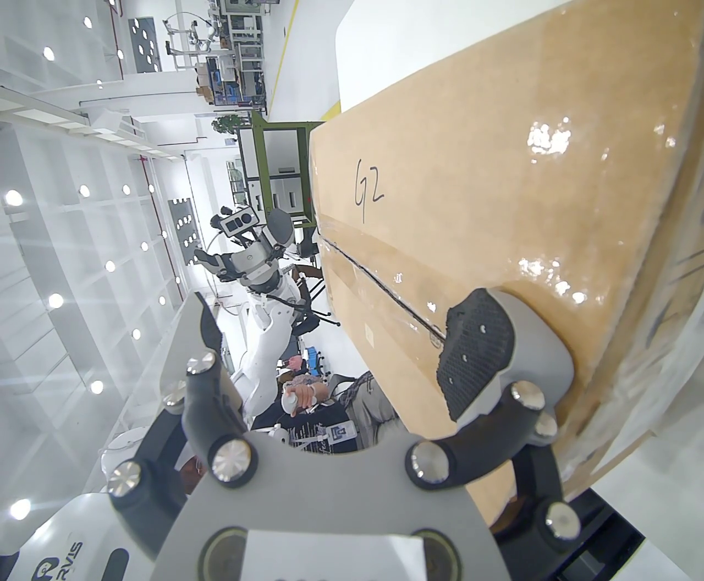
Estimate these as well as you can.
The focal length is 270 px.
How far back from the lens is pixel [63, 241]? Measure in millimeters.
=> about 3864 millimeters
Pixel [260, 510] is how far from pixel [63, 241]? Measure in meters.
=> about 5.901 meters
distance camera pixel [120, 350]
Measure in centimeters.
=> about 460.4 centimeters
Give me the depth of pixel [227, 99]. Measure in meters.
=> about 4.670 meters
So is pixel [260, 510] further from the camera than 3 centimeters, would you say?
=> yes
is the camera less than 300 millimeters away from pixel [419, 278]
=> yes
